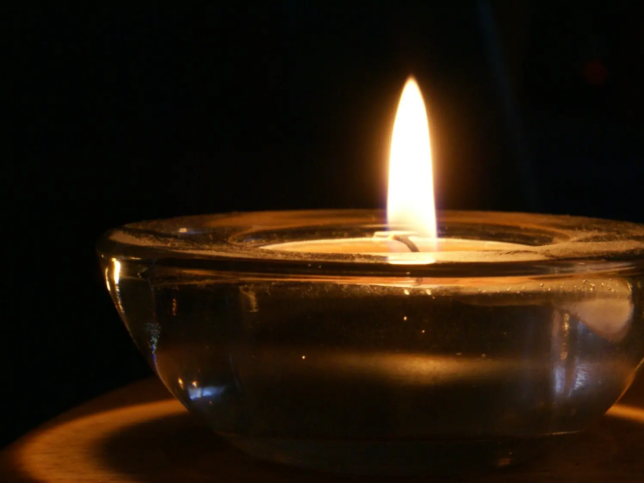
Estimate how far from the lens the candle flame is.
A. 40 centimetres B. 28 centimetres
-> B. 28 centimetres
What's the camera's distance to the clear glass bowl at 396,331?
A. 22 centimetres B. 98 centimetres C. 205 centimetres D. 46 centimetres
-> A. 22 centimetres
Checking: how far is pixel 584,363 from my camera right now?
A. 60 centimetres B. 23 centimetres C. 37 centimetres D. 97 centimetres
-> B. 23 centimetres
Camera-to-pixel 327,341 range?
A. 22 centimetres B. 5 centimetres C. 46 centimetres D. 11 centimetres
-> A. 22 centimetres
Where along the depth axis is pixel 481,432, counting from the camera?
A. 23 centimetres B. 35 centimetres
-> A. 23 centimetres
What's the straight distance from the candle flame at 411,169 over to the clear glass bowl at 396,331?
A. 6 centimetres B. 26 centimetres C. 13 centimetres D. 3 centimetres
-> A. 6 centimetres
